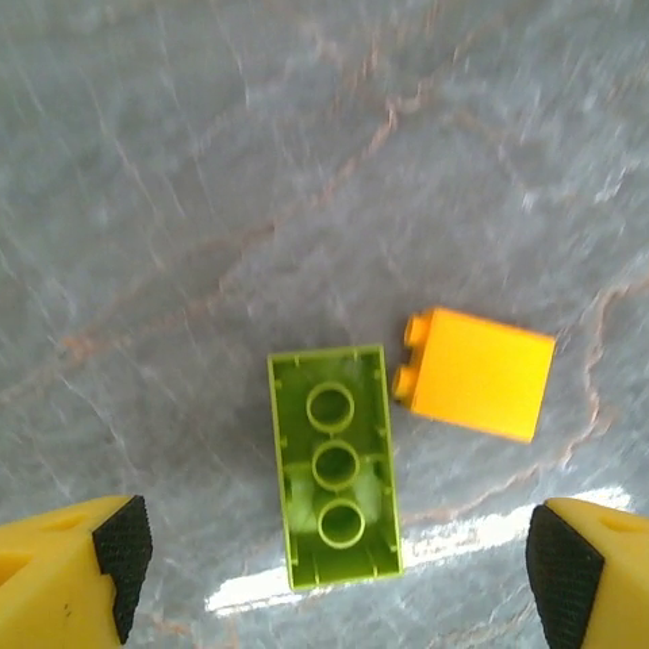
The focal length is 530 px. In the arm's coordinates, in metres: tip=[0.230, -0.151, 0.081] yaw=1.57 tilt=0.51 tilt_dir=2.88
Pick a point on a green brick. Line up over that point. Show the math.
Green brick: at (329, 392)
Spot straight below the gripper: (315, 461)
Gap right in the image ≈ 0.004 m
Gap up in the image ≈ 0.019 m
Image right, in the arm's axes = (cos(yaw), sin(yaw)) = (cos(1.57), sin(1.57)) = (0.001, 1.000)
Image up, in the arm's axes = (-sin(yaw), cos(yaw)) = (-1.000, 0.001)
Move = gap right × image right + gap up × image up = 0.004 × (0.001, 1.000) + 0.019 × (-1.000, 0.001) = (-0.019, 0.004) m
Goal = tip + move = (0.230, -0.151) + (-0.019, 0.004) = (0.211, -0.147) m
Length of the move = √((-0.019)² + 0.004²) = 0.019 m
Already lined up (within 0.02 m)? 0.019 < 0.02, so yes
